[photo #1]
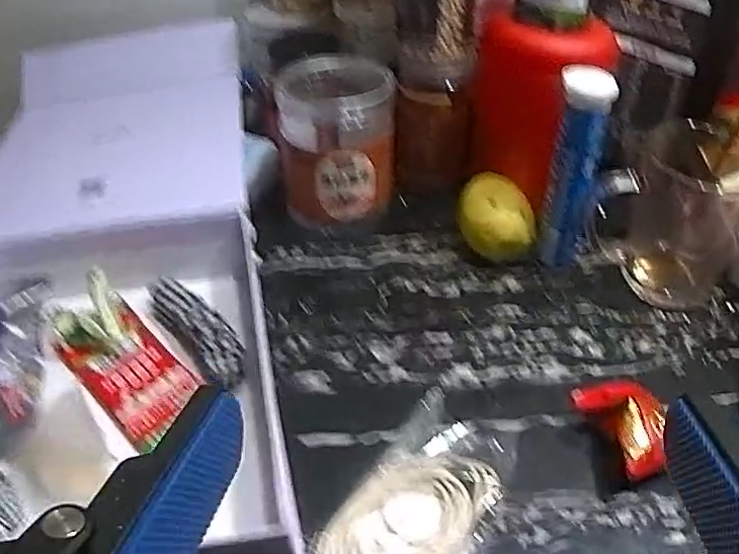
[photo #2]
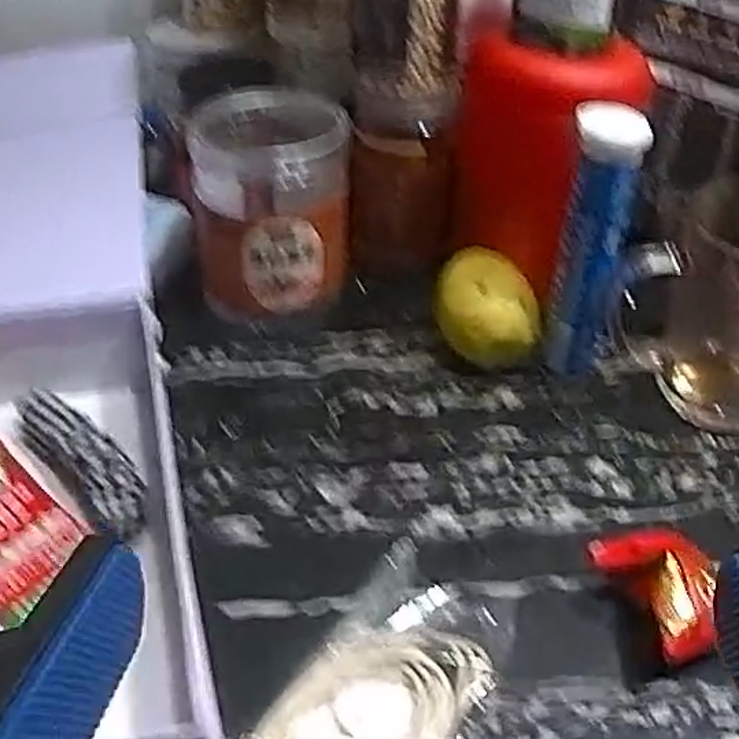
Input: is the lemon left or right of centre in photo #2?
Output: Right.
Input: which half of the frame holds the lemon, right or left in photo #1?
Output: Right.
